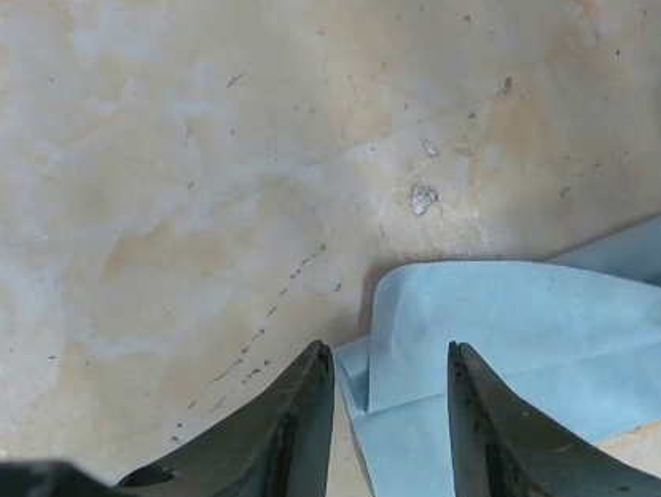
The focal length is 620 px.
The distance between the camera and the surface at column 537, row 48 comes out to 18.9 centimetres.
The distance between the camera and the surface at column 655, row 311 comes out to 18.8 centimetres.
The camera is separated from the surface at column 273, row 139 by 17.5 centimetres.
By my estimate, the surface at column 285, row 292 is 17.7 centimetres from the camera.
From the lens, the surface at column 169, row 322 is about 17.1 centimetres away.
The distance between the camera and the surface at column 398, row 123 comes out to 18.1 centimetres.
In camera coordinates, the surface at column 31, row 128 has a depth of 16.3 centimetres.
